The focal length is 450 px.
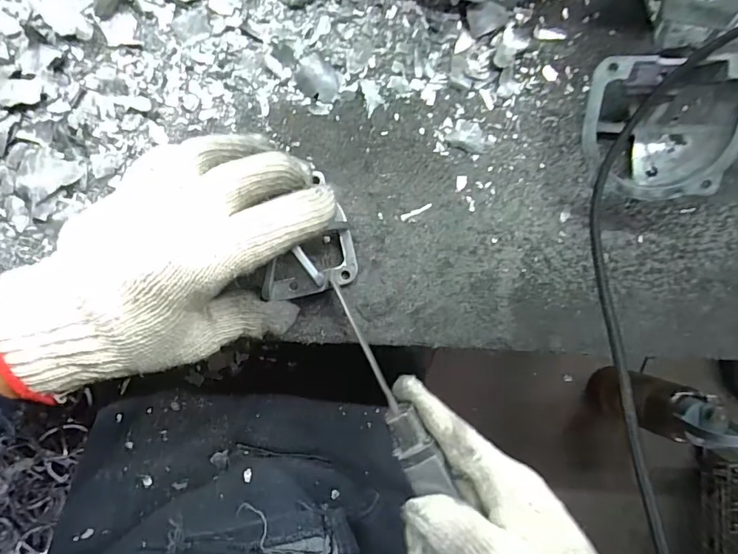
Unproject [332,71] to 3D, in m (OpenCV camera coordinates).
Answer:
(-0.024, -0.131, 0.290)

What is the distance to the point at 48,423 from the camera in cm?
78.1

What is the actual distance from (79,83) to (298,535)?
0.32 meters

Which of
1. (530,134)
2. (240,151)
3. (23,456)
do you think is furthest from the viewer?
(23,456)

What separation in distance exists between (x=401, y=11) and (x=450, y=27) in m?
0.03

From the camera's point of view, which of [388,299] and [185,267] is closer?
[185,267]

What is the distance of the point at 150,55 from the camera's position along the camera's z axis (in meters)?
0.28

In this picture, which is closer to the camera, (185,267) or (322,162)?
(185,267)

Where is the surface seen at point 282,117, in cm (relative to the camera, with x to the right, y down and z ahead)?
(-5.6, -10.2, 28.8)

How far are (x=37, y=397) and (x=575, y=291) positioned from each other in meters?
0.33

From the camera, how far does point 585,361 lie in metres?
1.14

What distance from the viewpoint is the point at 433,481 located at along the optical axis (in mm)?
266

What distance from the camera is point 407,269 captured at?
0.30 metres

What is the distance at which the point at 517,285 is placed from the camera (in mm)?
306

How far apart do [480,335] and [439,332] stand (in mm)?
28

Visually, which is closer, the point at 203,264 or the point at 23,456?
the point at 203,264

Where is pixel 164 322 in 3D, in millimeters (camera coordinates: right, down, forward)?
(-100, 22, 212)

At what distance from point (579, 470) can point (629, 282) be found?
3.583 ft

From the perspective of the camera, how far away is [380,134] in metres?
0.30

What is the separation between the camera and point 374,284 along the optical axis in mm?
294

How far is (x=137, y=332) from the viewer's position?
20.9 centimetres

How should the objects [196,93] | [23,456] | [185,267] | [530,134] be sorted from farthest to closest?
[23,456], [530,134], [196,93], [185,267]

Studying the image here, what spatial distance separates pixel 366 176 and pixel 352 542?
10.15 inches
